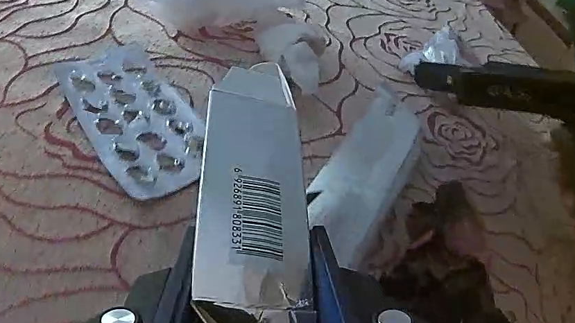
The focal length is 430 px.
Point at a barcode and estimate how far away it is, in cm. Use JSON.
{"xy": [257, 199], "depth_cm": 11.4}
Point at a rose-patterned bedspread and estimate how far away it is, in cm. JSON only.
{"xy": [10, 233], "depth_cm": 15.0}
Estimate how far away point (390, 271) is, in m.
0.18
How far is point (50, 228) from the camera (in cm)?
15.9
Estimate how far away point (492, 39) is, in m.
0.44
